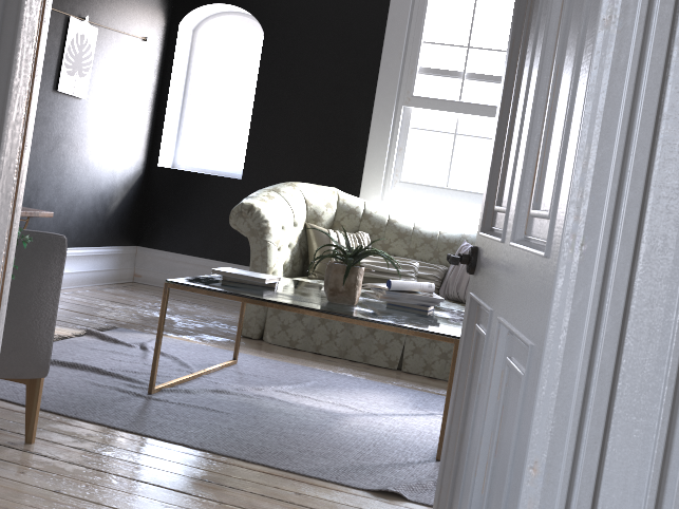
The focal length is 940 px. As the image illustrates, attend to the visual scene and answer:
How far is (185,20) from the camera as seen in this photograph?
334 inches

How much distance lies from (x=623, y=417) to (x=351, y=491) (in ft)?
9.39

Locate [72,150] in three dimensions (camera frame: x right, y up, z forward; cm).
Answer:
(-209, 82, 732)

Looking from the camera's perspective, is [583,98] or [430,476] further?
[430,476]

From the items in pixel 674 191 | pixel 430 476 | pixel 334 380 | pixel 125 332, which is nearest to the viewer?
pixel 674 191

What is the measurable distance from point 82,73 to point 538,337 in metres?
6.26

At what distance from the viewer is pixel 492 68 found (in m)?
7.61

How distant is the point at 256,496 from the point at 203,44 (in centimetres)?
617

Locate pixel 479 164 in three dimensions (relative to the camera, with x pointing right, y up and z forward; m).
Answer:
(1.16, 0.75, 7.71)

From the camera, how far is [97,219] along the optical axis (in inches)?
310

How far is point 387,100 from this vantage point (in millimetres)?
7802

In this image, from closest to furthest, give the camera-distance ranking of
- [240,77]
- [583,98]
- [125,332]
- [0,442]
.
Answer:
1. [583,98]
2. [0,442]
3. [125,332]
4. [240,77]

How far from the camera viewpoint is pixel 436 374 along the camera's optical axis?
6145 millimetres

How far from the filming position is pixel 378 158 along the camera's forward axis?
7831 millimetres

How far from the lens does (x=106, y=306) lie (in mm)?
6970

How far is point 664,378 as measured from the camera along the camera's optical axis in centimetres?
82

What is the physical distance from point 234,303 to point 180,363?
9.45ft

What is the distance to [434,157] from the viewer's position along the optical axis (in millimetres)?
7816

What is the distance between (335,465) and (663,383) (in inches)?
124

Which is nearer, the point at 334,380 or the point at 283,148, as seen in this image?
the point at 334,380

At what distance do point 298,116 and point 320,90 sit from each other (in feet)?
0.99

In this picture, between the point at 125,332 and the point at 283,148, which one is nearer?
the point at 125,332

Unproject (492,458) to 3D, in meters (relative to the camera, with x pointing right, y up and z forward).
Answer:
(0.32, -0.42, 1.96)
